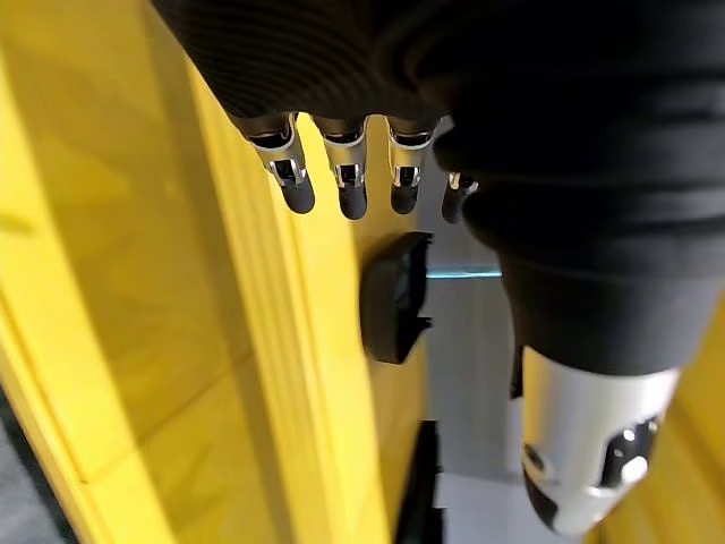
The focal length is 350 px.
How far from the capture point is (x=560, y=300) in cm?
6.0

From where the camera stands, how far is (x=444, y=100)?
0.200 feet

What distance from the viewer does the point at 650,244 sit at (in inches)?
1.97

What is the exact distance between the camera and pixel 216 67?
0.08 m

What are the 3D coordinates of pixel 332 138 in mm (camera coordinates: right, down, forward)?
(-15, -62, 144)

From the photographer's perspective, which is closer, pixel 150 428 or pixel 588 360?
pixel 588 360

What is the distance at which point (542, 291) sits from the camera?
0.06 metres

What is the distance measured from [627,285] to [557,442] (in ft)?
0.12

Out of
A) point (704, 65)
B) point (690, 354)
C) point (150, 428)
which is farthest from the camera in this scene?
point (150, 428)

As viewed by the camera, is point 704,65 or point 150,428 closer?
point 704,65

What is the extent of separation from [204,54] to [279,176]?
75 millimetres

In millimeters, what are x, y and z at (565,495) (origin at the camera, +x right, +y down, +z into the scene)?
(42, 44, 77)

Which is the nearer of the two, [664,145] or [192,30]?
[664,145]

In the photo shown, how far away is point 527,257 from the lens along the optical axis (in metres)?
0.06

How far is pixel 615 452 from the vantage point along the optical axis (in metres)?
0.07

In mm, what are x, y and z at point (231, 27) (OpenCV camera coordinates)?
(-28, -54, 72)

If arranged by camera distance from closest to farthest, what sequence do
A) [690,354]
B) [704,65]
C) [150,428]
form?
[704,65]
[690,354]
[150,428]

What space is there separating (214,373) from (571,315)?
1.992ft

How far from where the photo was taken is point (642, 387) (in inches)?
2.44

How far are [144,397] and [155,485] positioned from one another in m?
0.13

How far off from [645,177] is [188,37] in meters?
0.09

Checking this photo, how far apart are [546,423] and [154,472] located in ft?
1.90

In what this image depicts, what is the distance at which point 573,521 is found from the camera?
8.0 centimetres
